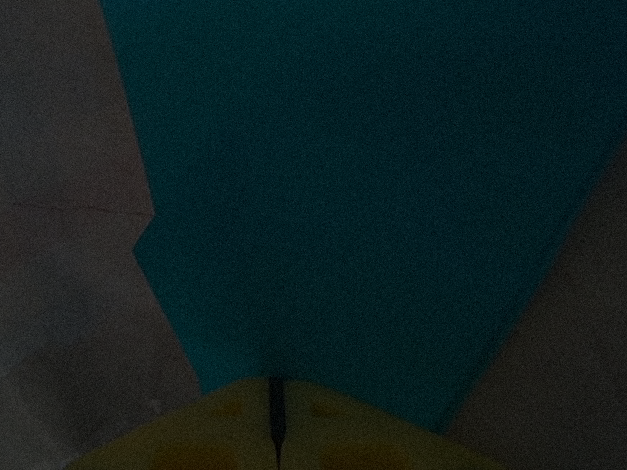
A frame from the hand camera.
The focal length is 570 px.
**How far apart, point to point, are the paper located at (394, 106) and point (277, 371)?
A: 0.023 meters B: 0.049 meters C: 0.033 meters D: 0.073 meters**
B

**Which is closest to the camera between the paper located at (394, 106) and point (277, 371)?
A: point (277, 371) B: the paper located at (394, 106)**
B

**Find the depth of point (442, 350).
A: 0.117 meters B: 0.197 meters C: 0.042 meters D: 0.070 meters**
D

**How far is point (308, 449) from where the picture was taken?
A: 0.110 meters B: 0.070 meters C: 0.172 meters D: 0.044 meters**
B

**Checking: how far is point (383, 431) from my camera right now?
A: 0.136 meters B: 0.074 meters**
B

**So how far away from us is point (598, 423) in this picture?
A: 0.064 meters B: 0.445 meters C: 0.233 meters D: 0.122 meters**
A

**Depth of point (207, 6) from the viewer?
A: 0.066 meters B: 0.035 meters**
A

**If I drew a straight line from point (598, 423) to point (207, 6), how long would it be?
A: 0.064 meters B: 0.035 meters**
A

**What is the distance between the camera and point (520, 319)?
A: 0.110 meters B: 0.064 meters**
B

